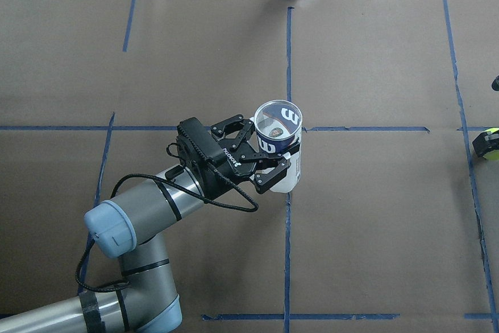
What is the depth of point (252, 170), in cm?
61.9
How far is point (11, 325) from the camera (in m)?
0.534
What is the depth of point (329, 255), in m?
0.795
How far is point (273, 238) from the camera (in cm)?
81.0
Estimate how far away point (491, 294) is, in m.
0.774
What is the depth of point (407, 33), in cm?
99.0
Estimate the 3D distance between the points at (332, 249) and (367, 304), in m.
0.124
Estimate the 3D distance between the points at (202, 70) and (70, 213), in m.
0.428
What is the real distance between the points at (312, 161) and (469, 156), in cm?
34.8
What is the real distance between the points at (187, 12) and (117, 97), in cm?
28.7
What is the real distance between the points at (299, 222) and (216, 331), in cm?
26.2
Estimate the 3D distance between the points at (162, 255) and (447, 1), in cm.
92.3
